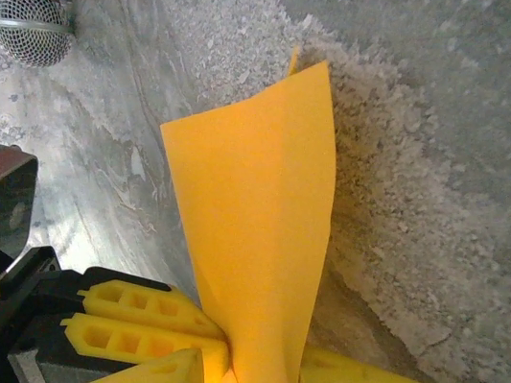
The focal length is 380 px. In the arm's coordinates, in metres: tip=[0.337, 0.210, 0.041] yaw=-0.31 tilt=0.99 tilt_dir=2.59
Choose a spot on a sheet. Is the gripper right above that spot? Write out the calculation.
Sheet: pixel (260, 241)
Where the gripper would land: (303, 339)
Gap right in the image: about -0.023 m
Gap up in the image: about 0.023 m
Image right, in the arm's axes = (cos(yaw), sin(yaw)) = (cos(-0.31), sin(-0.31)) = (0.952, -0.305)
Image up, in the arm's axes = (-sin(yaw), cos(yaw)) = (0.305, 0.952)
Move = gap right * image right + gap up * image up = -0.023 * (0.952, -0.305) + 0.023 * (0.305, 0.952) = (-0.015, 0.029) m
Target = tip + move = (0.337, 0.210) + (-0.015, 0.029) = (0.322, 0.239) m
Length of the move = sqrt((-0.015)^2 + 0.029^2) = 0.033 m
Lined up (within 0.02 m)? 0.033 >= 0.02, so no
